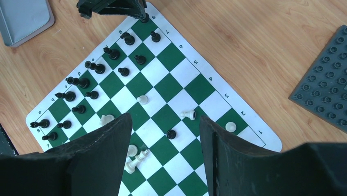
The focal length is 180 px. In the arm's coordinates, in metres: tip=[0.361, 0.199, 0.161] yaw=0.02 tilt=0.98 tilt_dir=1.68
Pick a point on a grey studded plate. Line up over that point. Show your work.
Grey studded plate: at (327, 93)
Spot straight below the gripper: (181, 116)
Gap right in the image ≈ 0.210 m
Gap up in the image ≈ 0.030 m
Image right, in the arm's axes = (cos(yaw), sin(yaw)) = (cos(0.02), sin(0.02)) = (1.000, 0.020)
Image up, in the arm's axes = (-sin(yaw), cos(yaw)) = (-0.020, 1.000)
Move = gap right · image right + gap up · image up = 0.210 · (1.000, 0.020) + 0.030 · (-0.020, 1.000) = (0.209, 0.034) m
Goal = tip + move = (0.361, 0.199) + (0.209, 0.034) = (0.570, 0.233) m
Distance to move = √(0.209² + 0.034²) = 0.212 m
Lined up before the move (within 0.02 m)? 0.212 ≥ 0.02, so no
